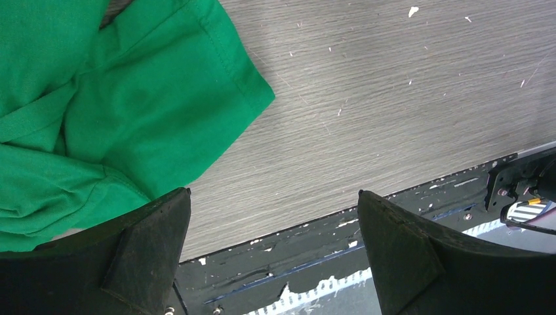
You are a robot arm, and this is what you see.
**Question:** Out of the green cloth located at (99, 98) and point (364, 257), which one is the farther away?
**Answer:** point (364, 257)

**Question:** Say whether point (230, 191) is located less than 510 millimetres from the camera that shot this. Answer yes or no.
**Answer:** yes

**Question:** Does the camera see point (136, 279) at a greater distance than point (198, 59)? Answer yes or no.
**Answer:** no

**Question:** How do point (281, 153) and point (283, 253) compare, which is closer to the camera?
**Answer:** point (281, 153)

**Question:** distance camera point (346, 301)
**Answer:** 391 millimetres

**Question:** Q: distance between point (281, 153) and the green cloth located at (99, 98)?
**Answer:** 149 millimetres

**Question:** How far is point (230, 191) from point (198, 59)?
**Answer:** 121 millimetres

